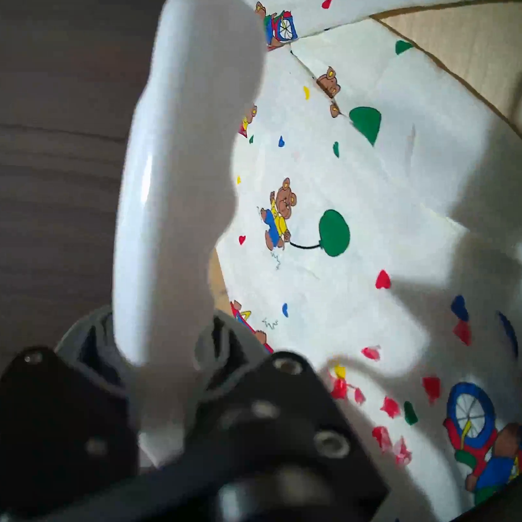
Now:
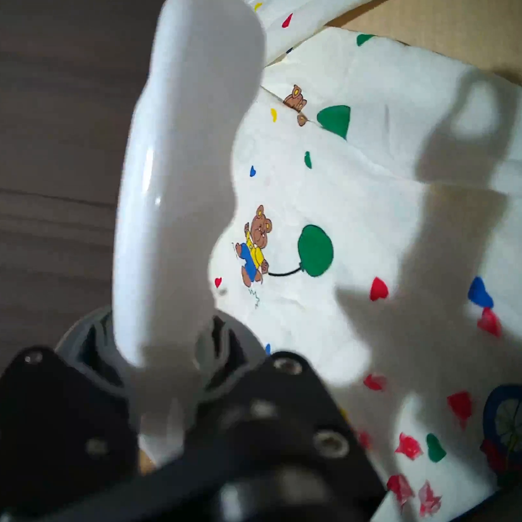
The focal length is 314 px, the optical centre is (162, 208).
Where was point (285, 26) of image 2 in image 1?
[324, 7]
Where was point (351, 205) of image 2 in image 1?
[370, 203]
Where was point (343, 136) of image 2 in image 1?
[371, 141]
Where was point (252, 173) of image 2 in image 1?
[281, 144]
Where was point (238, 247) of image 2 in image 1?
[263, 212]
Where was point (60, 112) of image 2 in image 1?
[73, 44]
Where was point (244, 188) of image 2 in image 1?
[271, 158]
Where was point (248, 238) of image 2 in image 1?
[273, 206]
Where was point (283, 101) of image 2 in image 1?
[317, 80]
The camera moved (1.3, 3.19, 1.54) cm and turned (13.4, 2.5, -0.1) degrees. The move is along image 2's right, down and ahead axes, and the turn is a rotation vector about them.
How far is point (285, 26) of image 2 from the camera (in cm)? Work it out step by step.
In image 1: (324, 7)
Lens distortion: too large to triangulate
Estimated depth: about 16.9 cm
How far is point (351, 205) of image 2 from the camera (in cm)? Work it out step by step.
In image 1: (370, 203)
Lens distortion: too large to triangulate
Estimated depth: about 12.6 cm
